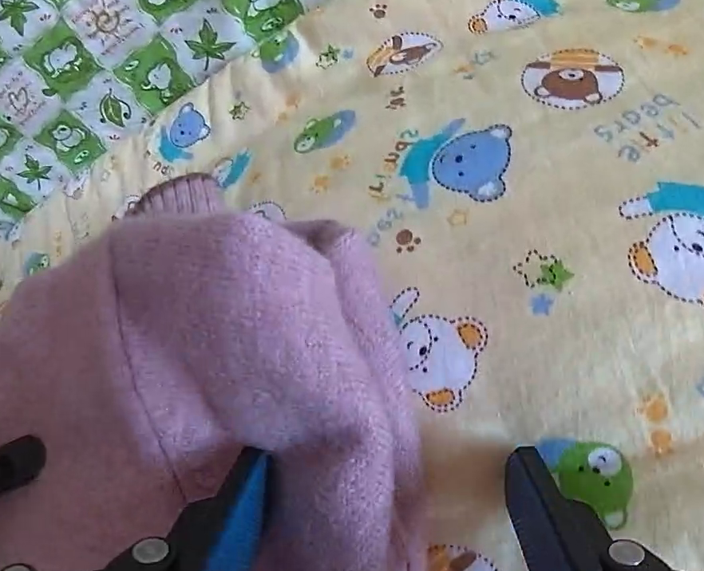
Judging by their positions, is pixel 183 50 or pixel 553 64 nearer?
pixel 553 64

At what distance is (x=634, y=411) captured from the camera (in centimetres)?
9.6

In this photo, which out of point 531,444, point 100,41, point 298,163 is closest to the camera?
point 531,444

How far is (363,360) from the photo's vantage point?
11.4 cm

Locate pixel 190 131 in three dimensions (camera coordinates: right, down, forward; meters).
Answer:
(-0.084, -0.080, 0.236)

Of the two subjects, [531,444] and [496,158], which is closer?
[531,444]

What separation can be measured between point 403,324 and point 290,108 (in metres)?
0.126

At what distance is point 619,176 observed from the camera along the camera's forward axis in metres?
0.112

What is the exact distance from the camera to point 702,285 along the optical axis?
9.4 centimetres

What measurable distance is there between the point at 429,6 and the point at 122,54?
165 mm

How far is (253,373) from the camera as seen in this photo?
0.352ft

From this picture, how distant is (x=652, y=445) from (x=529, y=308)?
0.045 m

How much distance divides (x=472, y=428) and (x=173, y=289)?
81 millimetres

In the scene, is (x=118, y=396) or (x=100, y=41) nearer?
(x=118, y=396)

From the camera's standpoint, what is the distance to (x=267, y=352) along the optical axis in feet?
0.348

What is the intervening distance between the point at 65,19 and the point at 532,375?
0.901 ft

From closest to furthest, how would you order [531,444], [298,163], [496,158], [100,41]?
[531,444]
[496,158]
[298,163]
[100,41]

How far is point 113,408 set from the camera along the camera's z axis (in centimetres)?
12.1

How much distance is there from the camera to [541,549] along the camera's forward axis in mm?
78

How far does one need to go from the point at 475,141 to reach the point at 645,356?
0.077 meters

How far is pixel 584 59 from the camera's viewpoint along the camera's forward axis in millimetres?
133

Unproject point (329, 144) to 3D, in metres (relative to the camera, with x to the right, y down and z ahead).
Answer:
(-0.009, -0.050, 0.171)

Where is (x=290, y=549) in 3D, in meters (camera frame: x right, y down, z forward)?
(-0.015, 0.059, 0.098)
